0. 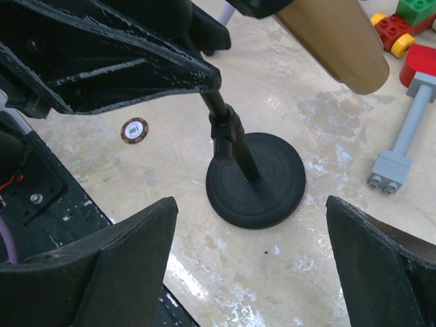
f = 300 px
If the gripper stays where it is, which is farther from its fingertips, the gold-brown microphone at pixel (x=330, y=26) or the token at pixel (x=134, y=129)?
The token.
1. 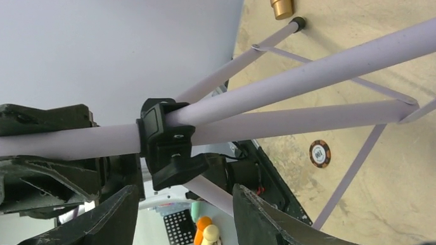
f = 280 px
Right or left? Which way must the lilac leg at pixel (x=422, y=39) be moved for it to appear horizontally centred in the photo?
Left.
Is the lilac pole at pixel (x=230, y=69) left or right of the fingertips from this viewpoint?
Right.
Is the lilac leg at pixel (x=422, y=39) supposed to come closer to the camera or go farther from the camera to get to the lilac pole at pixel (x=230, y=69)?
Farther.
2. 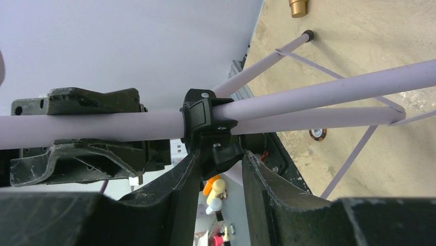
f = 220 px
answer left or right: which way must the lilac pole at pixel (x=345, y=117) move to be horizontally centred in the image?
Left.
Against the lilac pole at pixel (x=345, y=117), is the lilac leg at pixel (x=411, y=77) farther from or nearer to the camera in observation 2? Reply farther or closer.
Closer.
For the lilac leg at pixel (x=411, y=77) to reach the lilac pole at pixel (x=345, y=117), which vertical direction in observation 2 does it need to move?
Down.
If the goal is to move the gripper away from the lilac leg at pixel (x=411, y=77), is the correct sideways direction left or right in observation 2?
Left.
